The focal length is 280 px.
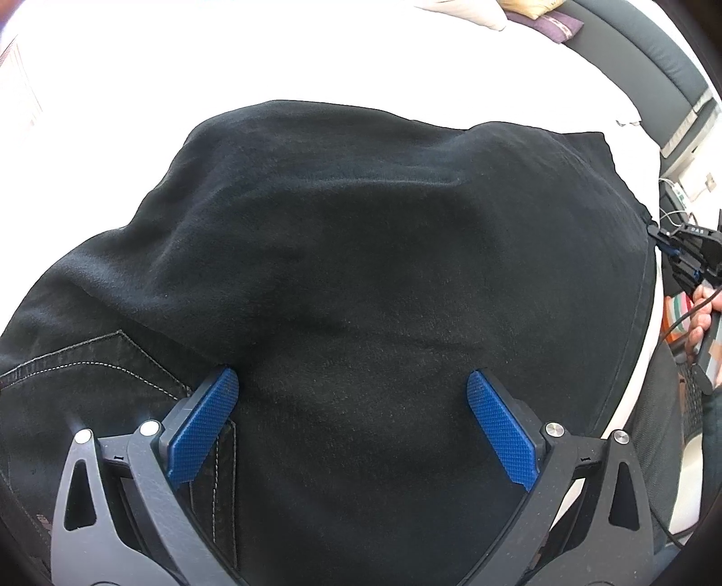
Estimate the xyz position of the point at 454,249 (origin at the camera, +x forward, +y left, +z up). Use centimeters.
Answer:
(12.9, -4.6, 2.1)

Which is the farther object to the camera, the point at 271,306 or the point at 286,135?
the point at 286,135

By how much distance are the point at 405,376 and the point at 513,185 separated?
0.134 meters

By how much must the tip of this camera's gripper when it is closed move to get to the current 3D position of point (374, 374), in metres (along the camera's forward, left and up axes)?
(-0.022, -0.006, 0.001)

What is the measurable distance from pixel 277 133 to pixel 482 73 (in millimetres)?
320

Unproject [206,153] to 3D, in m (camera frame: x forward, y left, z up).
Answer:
(0.125, 0.087, 0.078)

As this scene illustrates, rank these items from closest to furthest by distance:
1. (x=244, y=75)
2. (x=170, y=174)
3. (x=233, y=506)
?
(x=233, y=506) → (x=170, y=174) → (x=244, y=75)

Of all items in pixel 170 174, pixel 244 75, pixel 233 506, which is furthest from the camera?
pixel 244 75

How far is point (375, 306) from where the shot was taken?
117mm

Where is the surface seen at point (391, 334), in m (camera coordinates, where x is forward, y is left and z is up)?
(0.114, -0.013, -0.018)

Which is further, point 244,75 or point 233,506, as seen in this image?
point 244,75

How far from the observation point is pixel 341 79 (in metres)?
0.183

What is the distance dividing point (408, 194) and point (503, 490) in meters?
0.157

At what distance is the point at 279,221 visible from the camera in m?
0.113

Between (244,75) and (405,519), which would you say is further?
(244,75)

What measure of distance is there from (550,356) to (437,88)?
0.244m

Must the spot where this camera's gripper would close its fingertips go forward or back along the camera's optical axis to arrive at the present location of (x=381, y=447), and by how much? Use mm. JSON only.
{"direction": "back", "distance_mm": 30}

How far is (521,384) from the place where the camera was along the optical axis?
0.115 meters

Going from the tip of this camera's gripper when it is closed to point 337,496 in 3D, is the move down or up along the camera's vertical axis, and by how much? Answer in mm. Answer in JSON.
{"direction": "down", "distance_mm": 53}

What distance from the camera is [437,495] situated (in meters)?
0.097

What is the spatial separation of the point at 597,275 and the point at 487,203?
0.328 feet

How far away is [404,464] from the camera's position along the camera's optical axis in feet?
0.330

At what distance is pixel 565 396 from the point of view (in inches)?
4.55

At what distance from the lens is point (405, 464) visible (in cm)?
10.0

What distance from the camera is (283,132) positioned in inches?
5.29

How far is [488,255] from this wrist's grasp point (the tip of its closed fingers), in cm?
8.6

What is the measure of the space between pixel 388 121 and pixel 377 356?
0.141m
